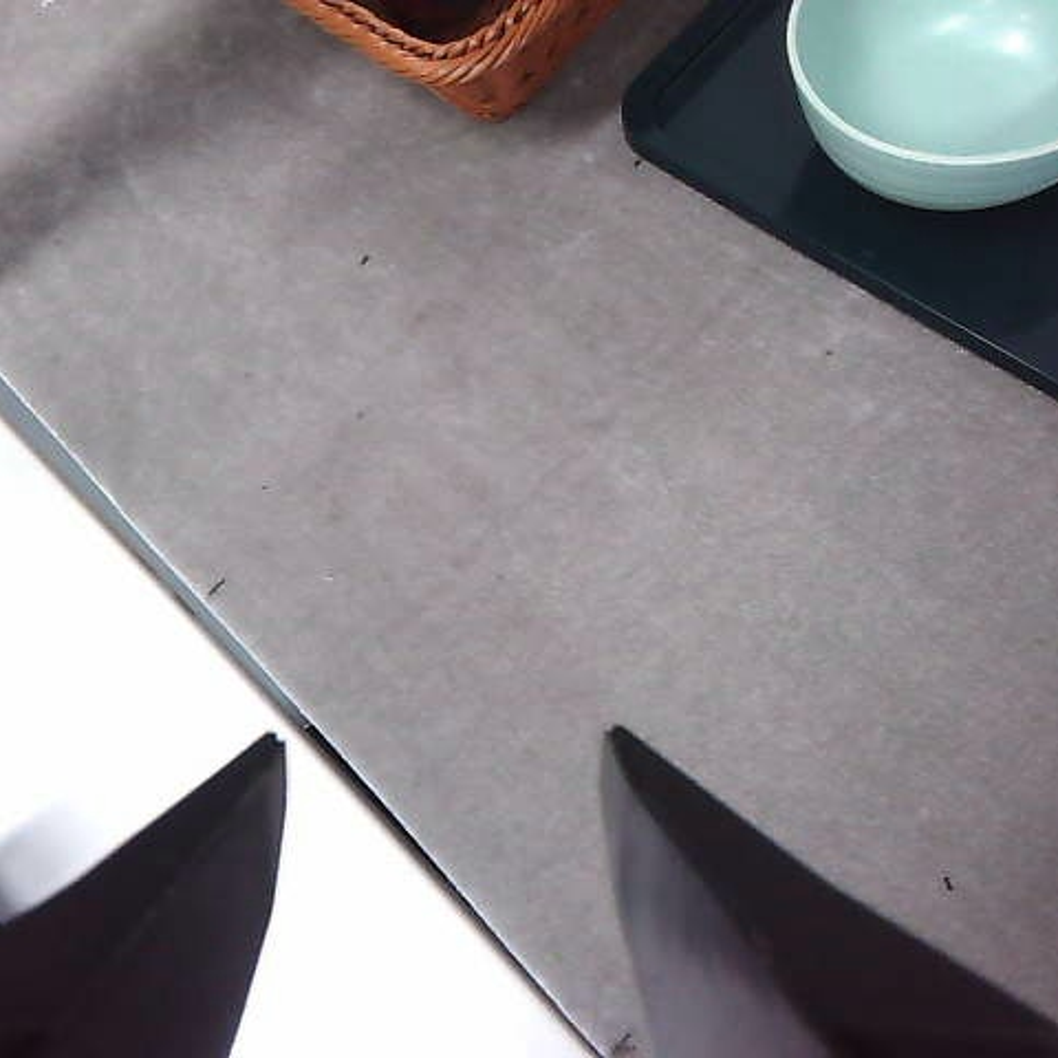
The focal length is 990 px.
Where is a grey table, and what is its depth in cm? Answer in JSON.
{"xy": [598, 508], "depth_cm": 36.3}
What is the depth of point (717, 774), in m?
0.32
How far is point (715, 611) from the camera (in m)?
0.34
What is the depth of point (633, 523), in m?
0.36
